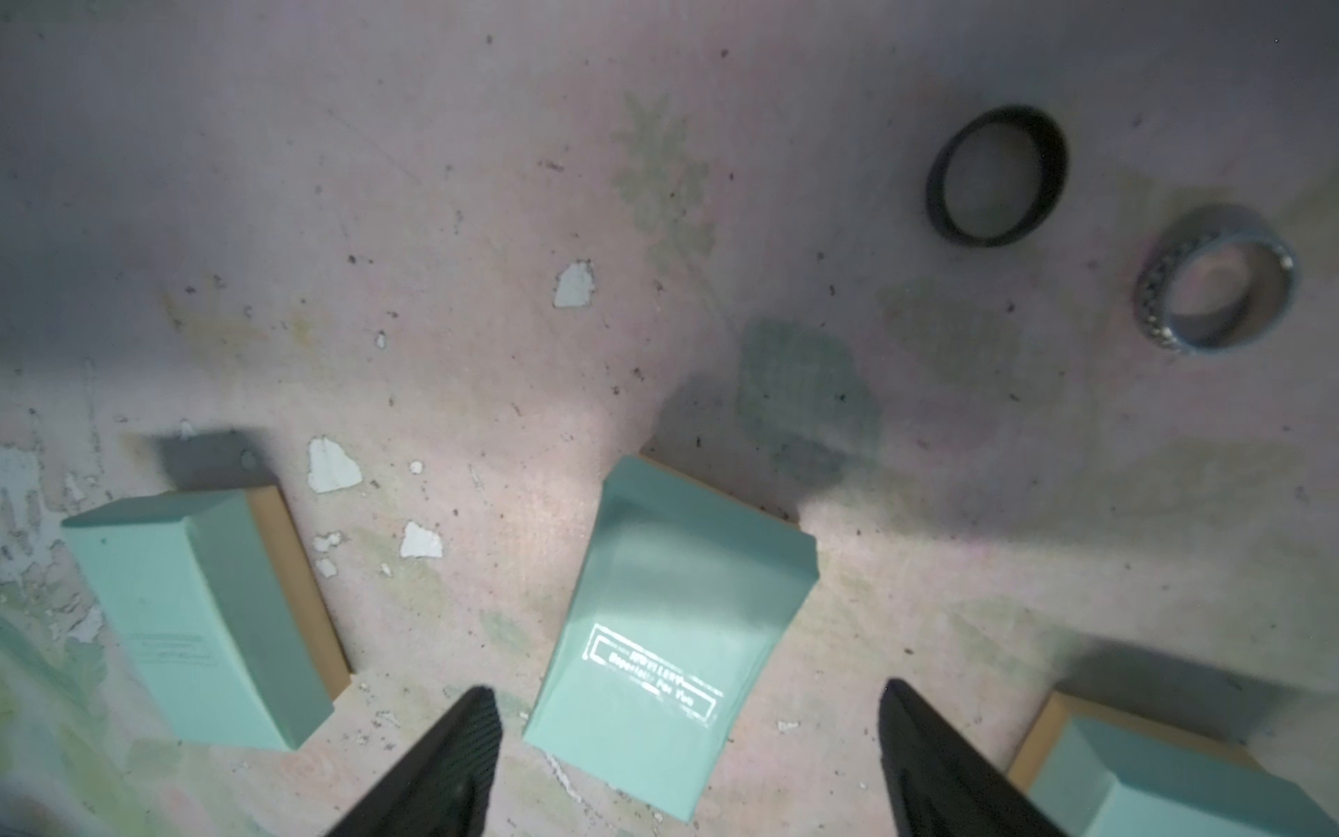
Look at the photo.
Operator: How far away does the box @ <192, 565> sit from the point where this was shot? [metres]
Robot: 0.133
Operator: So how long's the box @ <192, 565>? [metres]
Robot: 0.082
